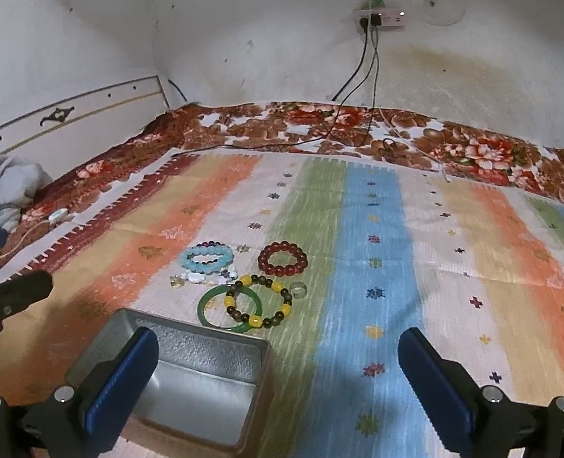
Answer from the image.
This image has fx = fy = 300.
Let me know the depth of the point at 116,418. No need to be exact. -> 0.06 metres
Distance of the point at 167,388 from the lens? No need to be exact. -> 0.23 metres
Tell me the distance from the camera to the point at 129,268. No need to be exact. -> 0.38 metres
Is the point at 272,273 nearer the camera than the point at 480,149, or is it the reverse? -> the point at 272,273
